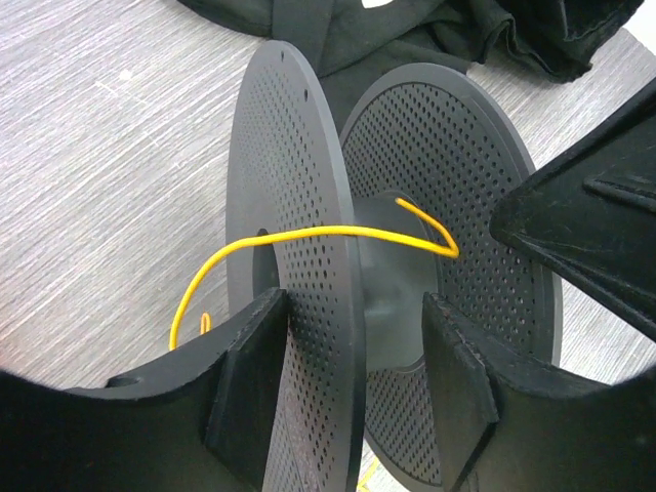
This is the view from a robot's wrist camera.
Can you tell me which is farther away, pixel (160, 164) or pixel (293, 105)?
pixel (160, 164)
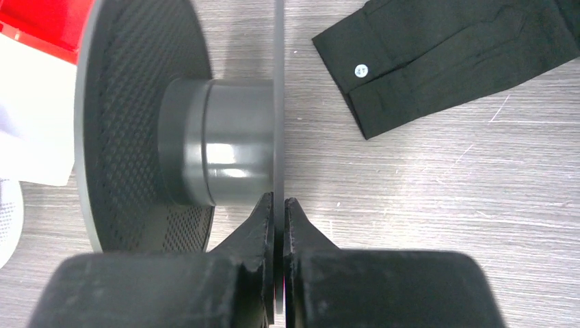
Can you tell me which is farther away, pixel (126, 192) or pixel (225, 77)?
pixel (225, 77)
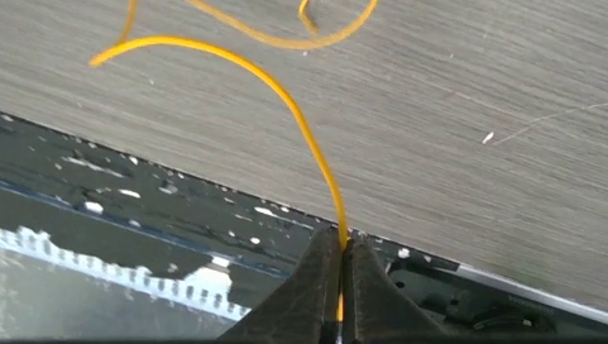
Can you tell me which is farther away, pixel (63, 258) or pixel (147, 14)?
pixel (63, 258)
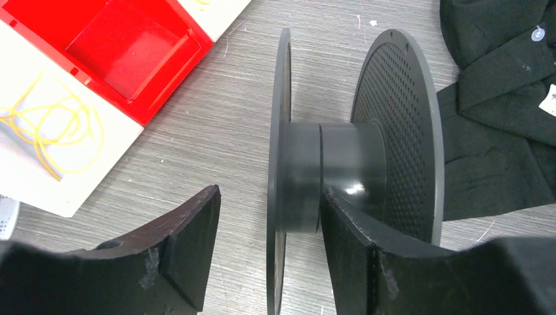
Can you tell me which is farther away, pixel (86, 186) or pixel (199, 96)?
pixel (199, 96)
